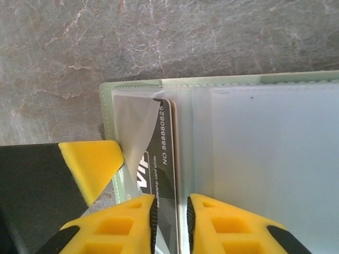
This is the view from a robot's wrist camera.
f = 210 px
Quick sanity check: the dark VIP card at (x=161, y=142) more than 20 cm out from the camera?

no

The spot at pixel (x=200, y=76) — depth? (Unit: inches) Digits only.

3.9

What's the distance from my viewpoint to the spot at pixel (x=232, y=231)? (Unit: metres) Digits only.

0.071

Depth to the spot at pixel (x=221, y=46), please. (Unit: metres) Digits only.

0.091

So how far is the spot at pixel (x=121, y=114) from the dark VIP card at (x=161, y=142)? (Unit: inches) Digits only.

1.4

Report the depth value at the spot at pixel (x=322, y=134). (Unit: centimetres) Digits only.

6.8

